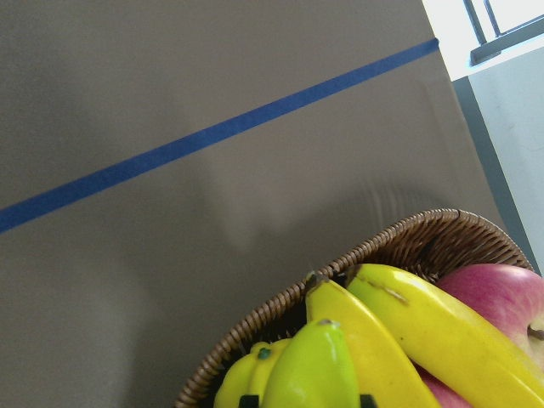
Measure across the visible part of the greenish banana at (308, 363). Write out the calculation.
Real size ≈ 2.8 cm
Edge pixels: (275, 363), (353, 363)
Size in the image = 353 − 275 = 78 px
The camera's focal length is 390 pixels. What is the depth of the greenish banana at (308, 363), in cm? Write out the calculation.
Depth = focal length × real size ÷ size in the image = 390 × 2.8 ÷ 78 = 14.0 cm
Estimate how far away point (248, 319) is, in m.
0.196
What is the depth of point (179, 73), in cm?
22.9
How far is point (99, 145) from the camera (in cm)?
20.8
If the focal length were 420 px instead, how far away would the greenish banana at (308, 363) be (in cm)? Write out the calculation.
Depth = focal length × real size ÷ size in the image = 420 × 2.8 ÷ 78 = 15.1 cm
